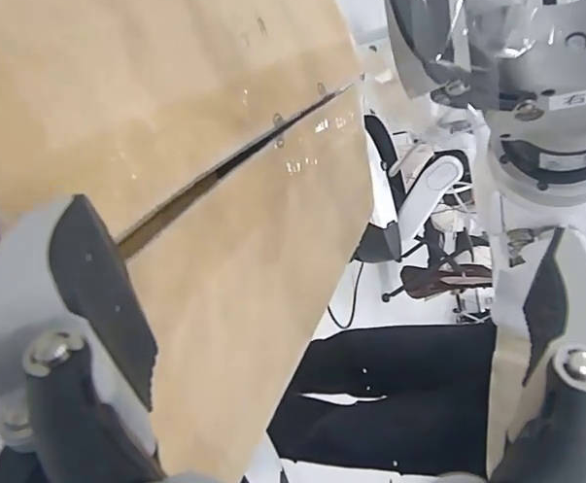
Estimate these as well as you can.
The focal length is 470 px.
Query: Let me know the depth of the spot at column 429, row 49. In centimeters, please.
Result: The spot at column 429, row 49 sits 14.3 centimeters from the camera.
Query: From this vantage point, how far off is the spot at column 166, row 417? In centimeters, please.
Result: Relative to the camera, the spot at column 166, row 417 sits at a depth of 15.9 centimeters.
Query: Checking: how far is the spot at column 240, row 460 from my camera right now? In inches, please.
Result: Along the camera's viewing axis, the spot at column 240, row 460 is 7.7 inches out.
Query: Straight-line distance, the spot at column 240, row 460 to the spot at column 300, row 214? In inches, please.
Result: Taking depth into account, the spot at column 240, row 460 and the spot at column 300, row 214 are 5.0 inches apart.
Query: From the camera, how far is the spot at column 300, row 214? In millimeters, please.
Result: The z-distance from the camera to the spot at column 300, row 214 is 264 millimeters.
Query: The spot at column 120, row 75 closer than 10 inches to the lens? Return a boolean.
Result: True
